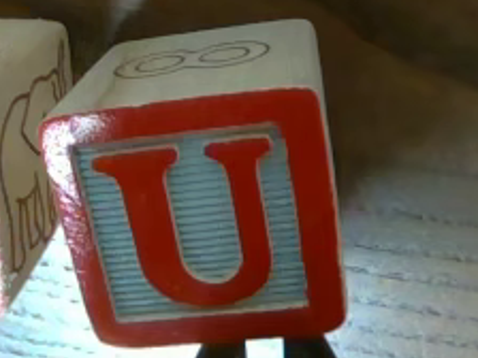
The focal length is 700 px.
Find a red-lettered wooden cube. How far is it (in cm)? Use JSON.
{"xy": [188, 158], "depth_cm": 7.1}
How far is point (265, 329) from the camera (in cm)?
7.8
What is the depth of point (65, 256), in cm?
11.4
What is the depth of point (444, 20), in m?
0.096
